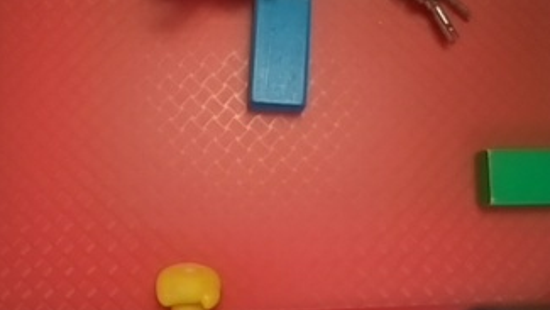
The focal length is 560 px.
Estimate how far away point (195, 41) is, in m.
0.300
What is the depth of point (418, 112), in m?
0.299
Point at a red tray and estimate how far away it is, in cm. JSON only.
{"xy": [43, 117], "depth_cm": 29.7}
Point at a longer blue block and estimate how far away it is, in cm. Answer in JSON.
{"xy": [281, 46], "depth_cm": 28.8}
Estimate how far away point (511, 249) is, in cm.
29.5
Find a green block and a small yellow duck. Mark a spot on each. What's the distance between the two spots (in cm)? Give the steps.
Green block: pixel (539, 175), depth ≈ 28.3 cm
Small yellow duck: pixel (188, 292), depth ≈ 27.4 cm
Difference across the image ≈ 18.9 cm
Depth difference = 28.3 - 27.4 = 0.9 cm
Straight-line distance = sqrt(difference across the image^2 + depth difference^2) = sqrt(18.9^2 + 0.9^2) = 18.9 cm
